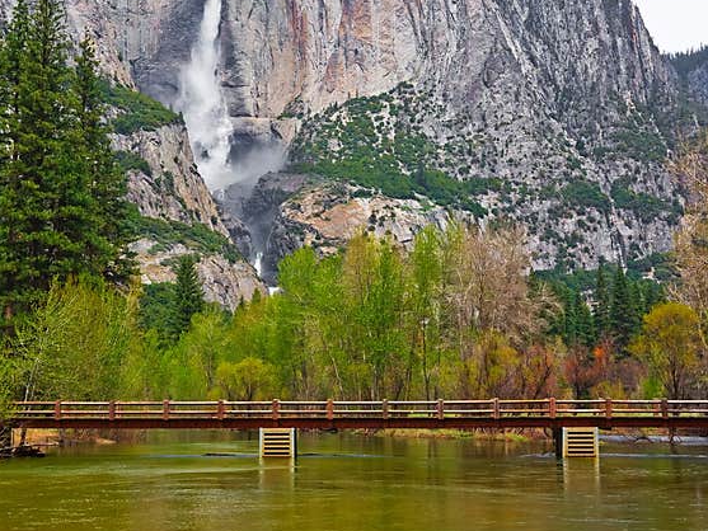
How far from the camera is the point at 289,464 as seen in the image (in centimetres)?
4473

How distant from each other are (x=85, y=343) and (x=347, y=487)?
72.4 feet

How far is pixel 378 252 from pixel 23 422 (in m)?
33.8

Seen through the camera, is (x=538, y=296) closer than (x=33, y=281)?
No

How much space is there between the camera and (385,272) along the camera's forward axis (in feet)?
227

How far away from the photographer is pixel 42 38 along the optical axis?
5320cm

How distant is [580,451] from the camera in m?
48.5

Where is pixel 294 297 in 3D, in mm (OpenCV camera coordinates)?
(-4362, 2355, 73854)

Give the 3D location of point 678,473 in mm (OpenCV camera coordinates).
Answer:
(12973, 8326, 41924)

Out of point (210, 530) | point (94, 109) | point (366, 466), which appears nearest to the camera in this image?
point (210, 530)

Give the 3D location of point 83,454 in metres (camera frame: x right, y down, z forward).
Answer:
(-14.11, 9.84, 52.50)

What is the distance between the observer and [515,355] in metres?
68.1

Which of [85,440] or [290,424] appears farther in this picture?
[85,440]

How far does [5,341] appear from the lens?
47711 mm

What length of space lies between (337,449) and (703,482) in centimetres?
2421

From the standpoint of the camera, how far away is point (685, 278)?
62.5 metres

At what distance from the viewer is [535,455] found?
53431 mm

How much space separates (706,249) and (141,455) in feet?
102

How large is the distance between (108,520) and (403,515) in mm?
7704

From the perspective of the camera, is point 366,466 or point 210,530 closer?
point 210,530

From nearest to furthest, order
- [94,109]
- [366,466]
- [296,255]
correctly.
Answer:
[366,466], [94,109], [296,255]

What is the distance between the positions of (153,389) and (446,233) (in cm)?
2603

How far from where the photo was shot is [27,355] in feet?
149
